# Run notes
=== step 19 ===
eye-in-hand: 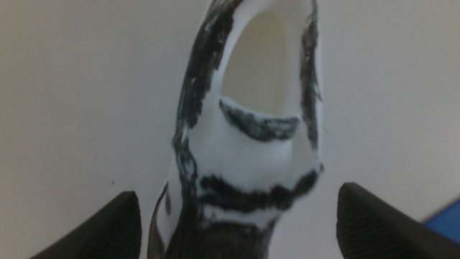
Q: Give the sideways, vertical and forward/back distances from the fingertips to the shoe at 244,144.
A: right: 0.2 cm; up: 2.3 cm; forward: 1.1 cm
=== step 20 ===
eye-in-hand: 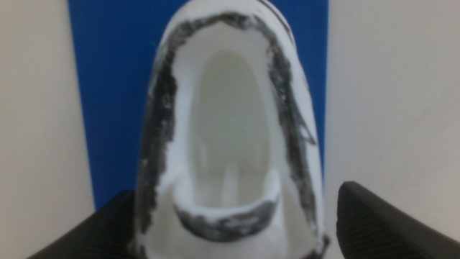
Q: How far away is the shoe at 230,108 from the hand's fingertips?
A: 4.3 cm
